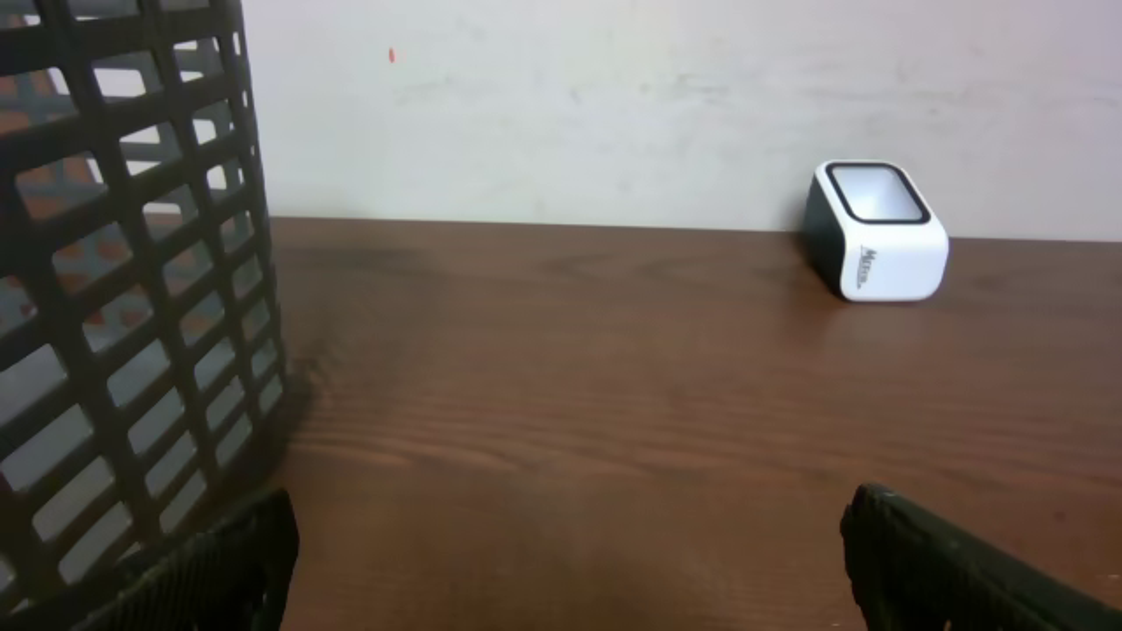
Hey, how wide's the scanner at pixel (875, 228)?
~12.6 centimeters
